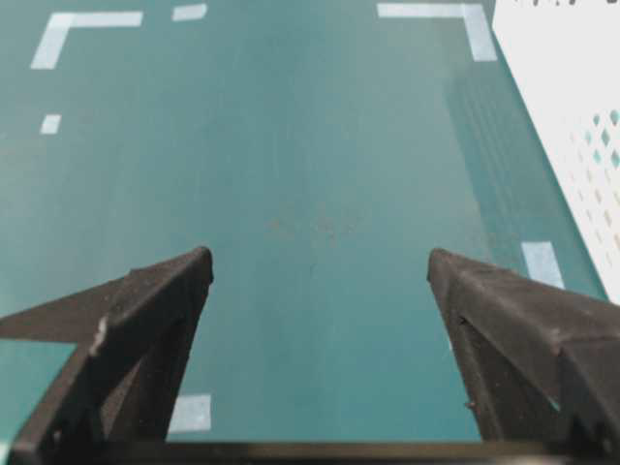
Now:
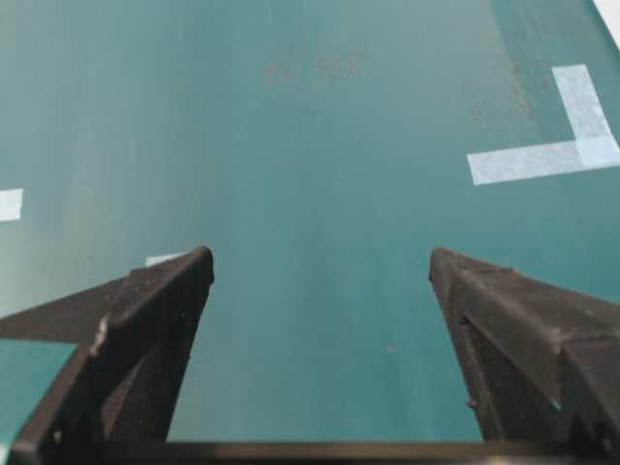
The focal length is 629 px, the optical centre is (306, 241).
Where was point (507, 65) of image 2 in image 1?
[482, 237]
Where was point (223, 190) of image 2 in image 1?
[226, 340]
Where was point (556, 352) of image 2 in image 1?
on the gripper
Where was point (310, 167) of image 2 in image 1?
[305, 323]
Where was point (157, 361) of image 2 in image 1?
on the gripper
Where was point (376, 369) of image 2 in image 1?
out of view
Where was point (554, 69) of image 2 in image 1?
[523, 244]
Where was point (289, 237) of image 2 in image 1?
[283, 390]
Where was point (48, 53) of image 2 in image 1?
[76, 195]
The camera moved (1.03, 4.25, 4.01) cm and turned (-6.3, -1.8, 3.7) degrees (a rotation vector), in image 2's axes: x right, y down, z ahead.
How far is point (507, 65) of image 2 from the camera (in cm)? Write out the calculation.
Same point in image 1: (482, 237)
Lens distortion: small
With the camera's turn undone = (482, 237) rotated by (6.3, 1.8, -3.7) degrees = (502, 155)
Disparity in y = 155 − 65 = 90 px
Pixels from centre = 155 − 241 = -86 px
Depth = (focal length × move down − pixels from centre × move ahead) ÷ disparity = (629 × 4.25 − (-86) × 4.01) ÷ 90 = (2673.25 − (-344.86)) ÷ 90 = 3018.11 ÷ 90 = 33.5 cm
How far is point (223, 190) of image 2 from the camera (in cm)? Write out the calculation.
Same point in image 1: (226, 340)
Lens distortion: small
With the camera's turn undone = (226, 340) rotated by (6.3, 1.8, -3.7) degrees = (251, 274)
Disparity in y = 274 − 190 = 84 px
Pixels from centre = 274 − 241 = 33 px
Depth = (focal length × move down − pixels from centre × move ahead) ÷ disparity = (629 × 4.25 − 33 × 4.01) ÷ 84 = (2673.25 − 132.33) ÷ 84 = 2540.92 ÷ 84 = 30.2 cm
